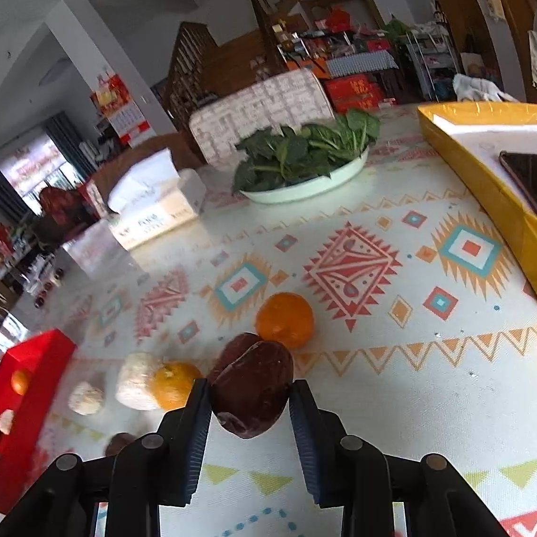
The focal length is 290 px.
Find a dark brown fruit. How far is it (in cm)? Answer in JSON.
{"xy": [252, 392], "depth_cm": 11.1}
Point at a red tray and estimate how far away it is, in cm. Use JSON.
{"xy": [30, 396], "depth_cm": 24.0}
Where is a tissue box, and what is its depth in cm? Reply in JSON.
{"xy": [153, 212], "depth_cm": 37.8}
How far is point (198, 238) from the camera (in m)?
0.342
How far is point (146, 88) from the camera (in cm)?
203.4
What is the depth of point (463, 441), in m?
0.093
